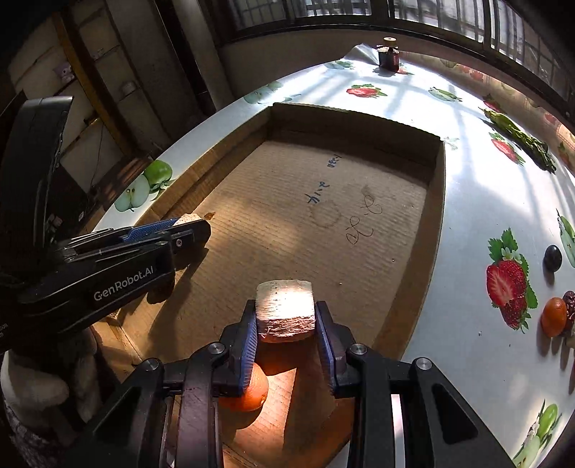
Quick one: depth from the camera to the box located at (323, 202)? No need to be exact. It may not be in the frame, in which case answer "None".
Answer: 17 cm
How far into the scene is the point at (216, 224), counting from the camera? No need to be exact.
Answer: 19 cm
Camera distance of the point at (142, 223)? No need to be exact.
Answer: 17 cm
